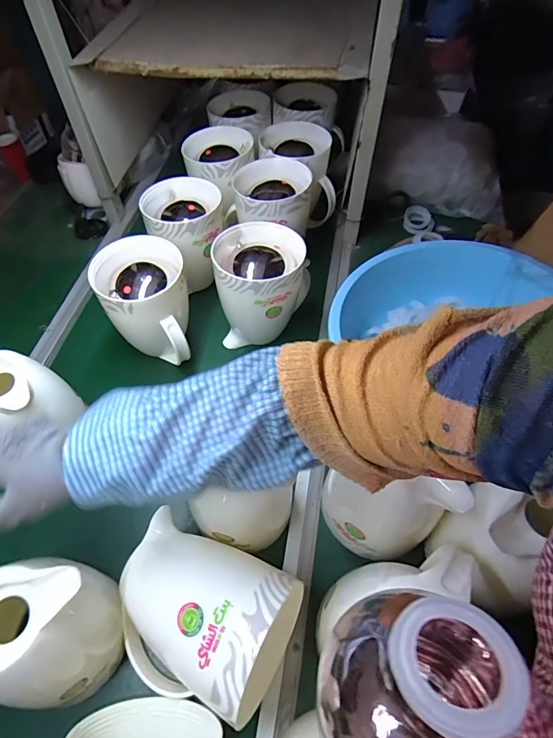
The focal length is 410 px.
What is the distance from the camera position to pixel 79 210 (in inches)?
39.58

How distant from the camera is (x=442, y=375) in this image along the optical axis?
0.853ft

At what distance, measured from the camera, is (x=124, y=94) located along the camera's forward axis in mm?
953

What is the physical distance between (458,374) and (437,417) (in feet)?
0.096

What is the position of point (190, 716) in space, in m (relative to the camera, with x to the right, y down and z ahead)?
(-0.097, 0.385, 0.437)

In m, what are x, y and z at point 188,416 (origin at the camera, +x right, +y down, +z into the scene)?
(-0.075, 0.040, 0.329)

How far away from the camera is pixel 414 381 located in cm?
26.9

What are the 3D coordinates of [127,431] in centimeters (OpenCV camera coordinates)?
(-12.5, 5.2, 32.7)

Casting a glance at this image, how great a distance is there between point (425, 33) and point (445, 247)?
101.1 cm

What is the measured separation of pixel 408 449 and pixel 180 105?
144.7 centimetres

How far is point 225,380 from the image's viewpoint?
326 millimetres

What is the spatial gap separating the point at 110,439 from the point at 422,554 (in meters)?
0.436

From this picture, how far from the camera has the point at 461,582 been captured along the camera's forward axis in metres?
0.389

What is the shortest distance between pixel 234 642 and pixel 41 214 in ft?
3.837

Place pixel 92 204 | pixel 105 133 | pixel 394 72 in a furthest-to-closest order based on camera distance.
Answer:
pixel 394 72, pixel 92 204, pixel 105 133

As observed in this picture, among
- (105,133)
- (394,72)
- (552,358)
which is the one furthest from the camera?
(394,72)

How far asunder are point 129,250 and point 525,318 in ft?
1.968

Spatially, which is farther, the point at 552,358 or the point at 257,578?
the point at 257,578

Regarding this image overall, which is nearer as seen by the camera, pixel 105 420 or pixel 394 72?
pixel 105 420

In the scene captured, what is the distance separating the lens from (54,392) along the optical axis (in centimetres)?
56.0

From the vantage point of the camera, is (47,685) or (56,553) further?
(56,553)

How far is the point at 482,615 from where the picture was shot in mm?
214

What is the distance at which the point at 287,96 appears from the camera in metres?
1.029
